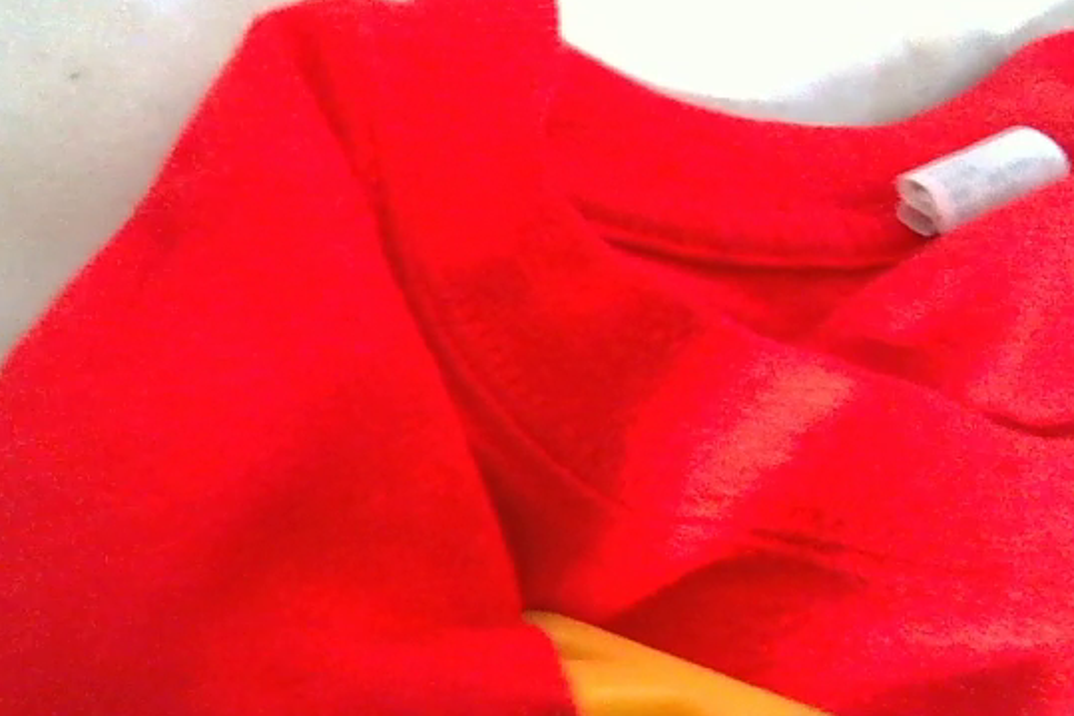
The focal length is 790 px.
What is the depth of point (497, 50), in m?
0.089
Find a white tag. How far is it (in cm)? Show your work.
Pixel: (979, 180)
Opposite edges: (965, 148), (993, 207)
Apparent size = √((993 − 965)² + (207 − 148)²) = 65 px
Real size ≈ 1.0 cm
Distance = focal length × real size ÷ apparent size = 790 × 1.0 ÷ 65 = 12.2 cm
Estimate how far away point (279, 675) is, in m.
0.062
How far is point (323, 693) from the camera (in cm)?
6.1
